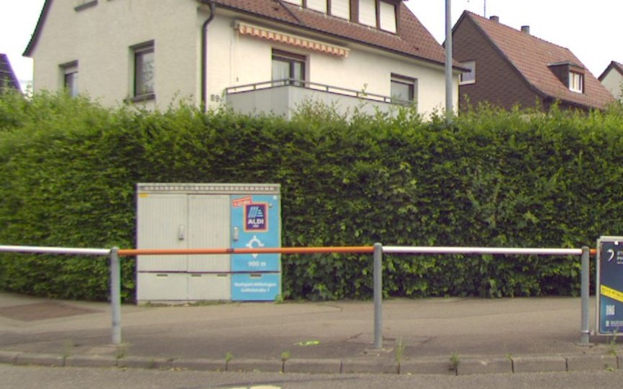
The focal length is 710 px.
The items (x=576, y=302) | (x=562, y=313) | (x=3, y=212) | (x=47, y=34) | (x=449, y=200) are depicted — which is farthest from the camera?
(x=47, y=34)

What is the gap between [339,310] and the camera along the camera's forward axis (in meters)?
9.07

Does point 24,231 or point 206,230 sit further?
point 24,231

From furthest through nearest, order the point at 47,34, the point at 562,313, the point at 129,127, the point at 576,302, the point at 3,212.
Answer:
the point at 47,34 > the point at 3,212 > the point at 129,127 > the point at 576,302 > the point at 562,313

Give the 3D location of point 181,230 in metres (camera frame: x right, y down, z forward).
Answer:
(-1.77, 0.49, 10.43)

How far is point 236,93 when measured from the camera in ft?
60.3

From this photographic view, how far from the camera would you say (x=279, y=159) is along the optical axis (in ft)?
34.3

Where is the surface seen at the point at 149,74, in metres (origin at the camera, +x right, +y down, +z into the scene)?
(-4.35, -3.18, 20.78)

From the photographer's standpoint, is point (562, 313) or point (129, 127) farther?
point (129, 127)

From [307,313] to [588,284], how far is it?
3.57m

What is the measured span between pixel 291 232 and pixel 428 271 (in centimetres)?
204

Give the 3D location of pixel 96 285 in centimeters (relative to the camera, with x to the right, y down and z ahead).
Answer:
(-301, 125, 1083)

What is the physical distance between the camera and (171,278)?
34.2 ft

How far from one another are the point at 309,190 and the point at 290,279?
4.16ft

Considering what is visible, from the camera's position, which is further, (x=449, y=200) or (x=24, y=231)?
(x=24, y=231)

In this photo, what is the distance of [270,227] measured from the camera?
1028cm

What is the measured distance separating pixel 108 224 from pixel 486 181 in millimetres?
5360

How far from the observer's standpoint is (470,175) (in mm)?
10046

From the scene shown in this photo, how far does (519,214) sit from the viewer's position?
32.6ft

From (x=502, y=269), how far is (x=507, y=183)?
47.3 inches

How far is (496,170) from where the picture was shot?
983 cm

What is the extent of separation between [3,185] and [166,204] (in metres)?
3.10

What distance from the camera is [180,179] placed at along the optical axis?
34.9 ft
